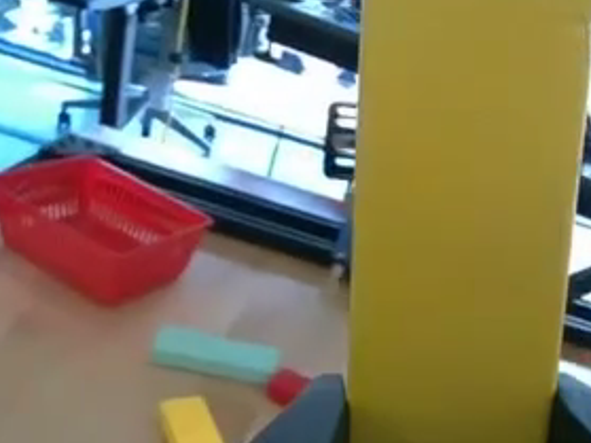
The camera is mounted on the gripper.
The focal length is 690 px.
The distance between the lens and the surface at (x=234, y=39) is 10 ft.
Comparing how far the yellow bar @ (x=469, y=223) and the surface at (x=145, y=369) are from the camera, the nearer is the yellow bar @ (x=469, y=223).
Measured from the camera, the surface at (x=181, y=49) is 10 ft away.
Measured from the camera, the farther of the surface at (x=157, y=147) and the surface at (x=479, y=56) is the surface at (x=157, y=147).
